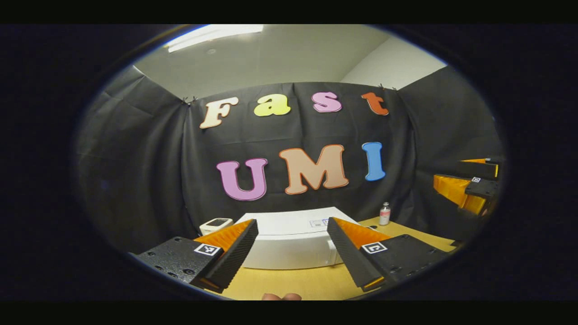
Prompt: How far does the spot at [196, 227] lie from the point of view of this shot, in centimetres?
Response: About 68.4 centimetres.

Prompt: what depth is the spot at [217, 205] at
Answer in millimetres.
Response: About 703 millimetres.

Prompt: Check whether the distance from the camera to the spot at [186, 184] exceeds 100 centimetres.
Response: No.

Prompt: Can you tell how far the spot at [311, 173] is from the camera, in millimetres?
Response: About 720 millimetres.

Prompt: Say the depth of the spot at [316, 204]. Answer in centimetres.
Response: About 72.4 centimetres.

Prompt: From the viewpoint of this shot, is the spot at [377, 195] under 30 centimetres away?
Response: No.

